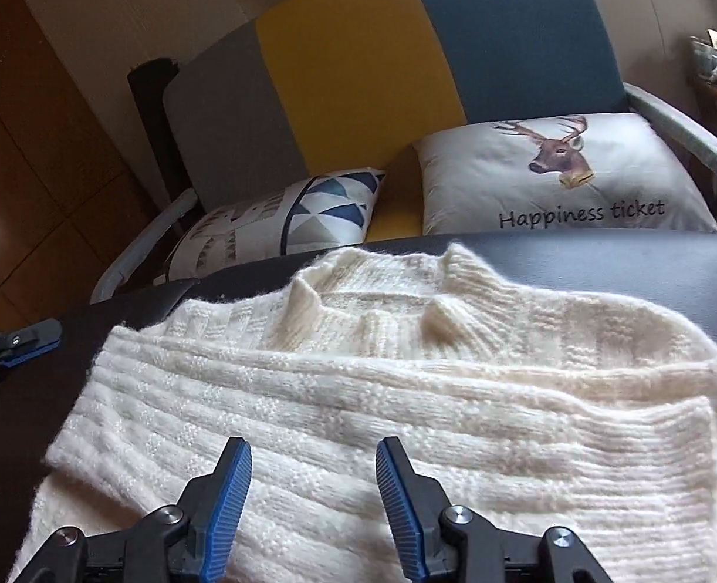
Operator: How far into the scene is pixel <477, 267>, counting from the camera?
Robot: It's roughly 20.1 cm from the lens.
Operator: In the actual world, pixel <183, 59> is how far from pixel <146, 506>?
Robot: I get 124.8 cm.
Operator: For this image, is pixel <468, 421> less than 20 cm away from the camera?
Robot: yes
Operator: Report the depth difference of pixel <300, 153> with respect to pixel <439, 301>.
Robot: Pixel <300, 153> sits 59.7 cm further back.
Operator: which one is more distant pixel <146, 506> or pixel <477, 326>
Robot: Probably pixel <477, 326>.
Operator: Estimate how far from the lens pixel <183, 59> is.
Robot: About 89.6 cm from the camera.
